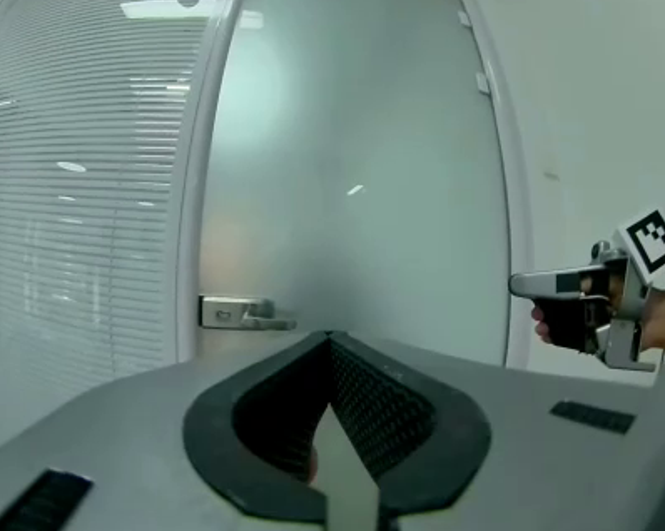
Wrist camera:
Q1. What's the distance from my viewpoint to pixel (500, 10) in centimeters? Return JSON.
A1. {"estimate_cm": 62}

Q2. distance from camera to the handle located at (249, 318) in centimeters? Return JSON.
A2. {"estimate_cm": 56}

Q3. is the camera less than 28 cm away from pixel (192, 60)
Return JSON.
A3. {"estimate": false}

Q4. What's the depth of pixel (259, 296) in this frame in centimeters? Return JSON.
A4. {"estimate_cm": 56}

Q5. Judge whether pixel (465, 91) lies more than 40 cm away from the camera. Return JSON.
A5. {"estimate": true}

